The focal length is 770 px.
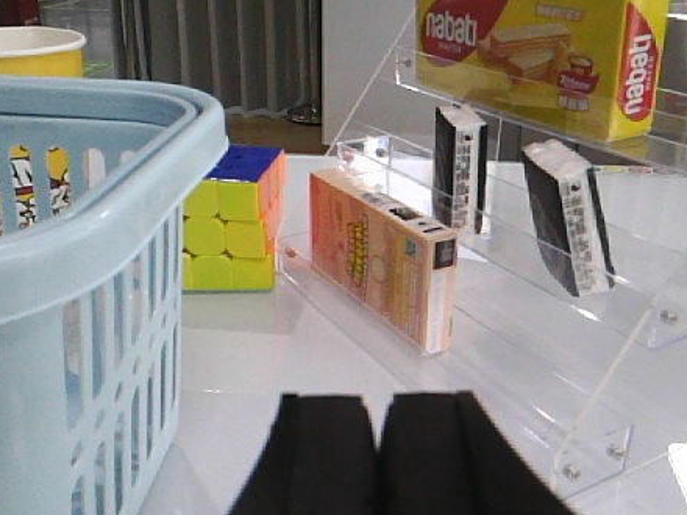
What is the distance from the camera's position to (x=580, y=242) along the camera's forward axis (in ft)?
1.329

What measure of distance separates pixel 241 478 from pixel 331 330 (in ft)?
0.520

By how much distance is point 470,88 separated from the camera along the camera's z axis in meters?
0.537

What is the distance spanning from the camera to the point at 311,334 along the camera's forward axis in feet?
1.751

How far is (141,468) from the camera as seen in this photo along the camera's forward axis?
0.357m

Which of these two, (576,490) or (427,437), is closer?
(427,437)

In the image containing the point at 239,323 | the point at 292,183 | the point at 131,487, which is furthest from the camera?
the point at 292,183

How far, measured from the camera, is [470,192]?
48.9 cm

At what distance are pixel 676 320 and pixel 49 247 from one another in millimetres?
296

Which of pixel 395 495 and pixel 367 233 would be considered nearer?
pixel 395 495

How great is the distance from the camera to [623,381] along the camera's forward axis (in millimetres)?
485

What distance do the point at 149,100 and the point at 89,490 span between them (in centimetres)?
18.5

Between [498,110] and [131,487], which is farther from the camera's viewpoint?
[498,110]

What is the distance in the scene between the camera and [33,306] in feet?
0.673

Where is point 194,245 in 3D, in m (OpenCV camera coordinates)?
(-0.109, -0.009, 0.566)

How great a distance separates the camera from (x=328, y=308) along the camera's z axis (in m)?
0.567

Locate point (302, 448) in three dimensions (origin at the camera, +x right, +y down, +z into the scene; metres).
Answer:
(-0.005, 0.025, 0.100)

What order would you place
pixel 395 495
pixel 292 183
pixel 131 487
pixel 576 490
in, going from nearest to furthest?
pixel 395 495, pixel 131 487, pixel 576 490, pixel 292 183

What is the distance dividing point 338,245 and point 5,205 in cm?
23.5

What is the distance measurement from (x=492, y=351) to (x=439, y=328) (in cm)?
4.6

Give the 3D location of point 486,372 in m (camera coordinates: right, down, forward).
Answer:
(0.091, 0.073, 0.492)

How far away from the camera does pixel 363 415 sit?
0.353 feet

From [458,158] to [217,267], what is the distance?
0.673 feet
